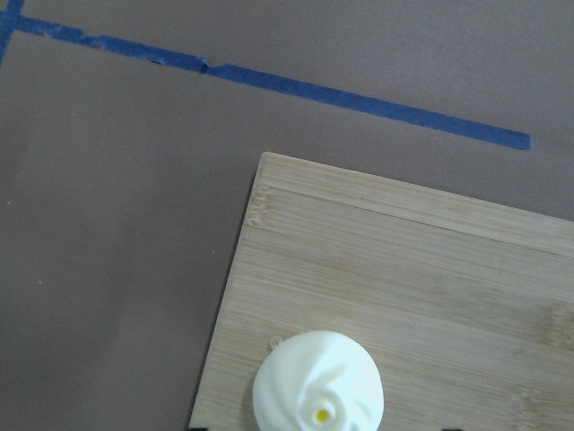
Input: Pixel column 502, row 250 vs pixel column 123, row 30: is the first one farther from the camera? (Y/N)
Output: N
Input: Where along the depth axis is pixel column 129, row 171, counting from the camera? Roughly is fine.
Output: 242 mm
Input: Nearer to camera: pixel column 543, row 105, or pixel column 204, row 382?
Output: Pixel column 204, row 382
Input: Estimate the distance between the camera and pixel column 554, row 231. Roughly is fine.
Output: 218 mm
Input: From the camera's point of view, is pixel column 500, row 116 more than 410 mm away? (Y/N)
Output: N
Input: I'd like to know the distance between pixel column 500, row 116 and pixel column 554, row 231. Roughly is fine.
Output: 72 mm
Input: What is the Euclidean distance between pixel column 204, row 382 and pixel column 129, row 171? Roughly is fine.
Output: 125 mm
